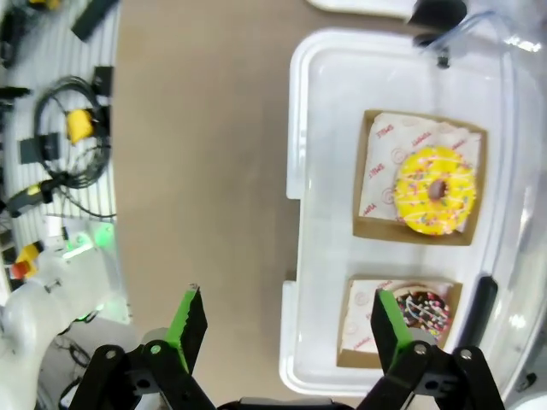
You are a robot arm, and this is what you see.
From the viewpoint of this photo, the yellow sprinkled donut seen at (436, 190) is 0.295 metres away.
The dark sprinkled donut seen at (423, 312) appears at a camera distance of 0.319 metres.
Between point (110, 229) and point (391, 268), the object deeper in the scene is point (110, 229).
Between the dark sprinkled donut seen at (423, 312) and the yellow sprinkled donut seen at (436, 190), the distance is 0.141 metres.
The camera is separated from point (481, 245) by 0.329 metres.
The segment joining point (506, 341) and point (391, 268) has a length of 0.238 metres.
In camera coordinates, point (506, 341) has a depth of 0.342 metres.
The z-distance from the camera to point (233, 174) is 0.356 metres.
